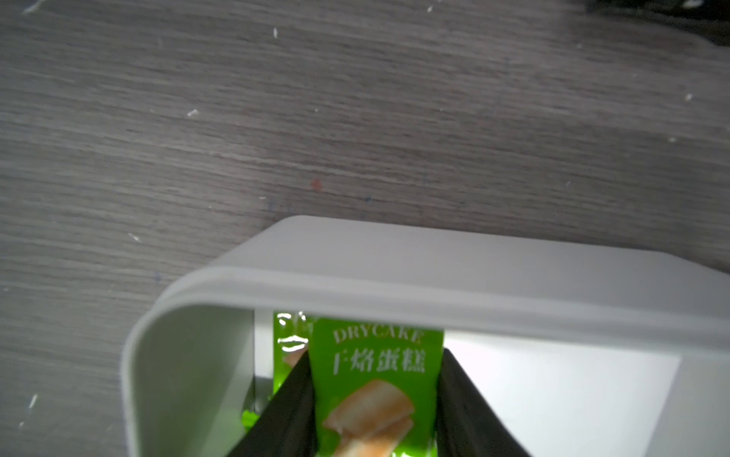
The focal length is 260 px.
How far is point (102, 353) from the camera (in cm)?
11.7
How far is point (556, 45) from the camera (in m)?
0.088
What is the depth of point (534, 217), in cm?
10.1
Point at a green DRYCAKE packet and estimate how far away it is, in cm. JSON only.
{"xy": [376, 364], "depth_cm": 6.6}
